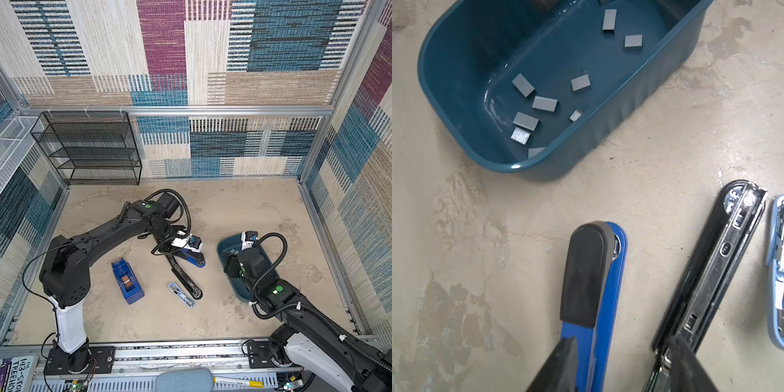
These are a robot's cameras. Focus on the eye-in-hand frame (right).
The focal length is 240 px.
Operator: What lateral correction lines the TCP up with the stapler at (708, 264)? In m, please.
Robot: Looks like 0.066 metres right.
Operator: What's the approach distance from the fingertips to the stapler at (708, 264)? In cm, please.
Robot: Roughly 8.3 centimetres ahead of the tips.
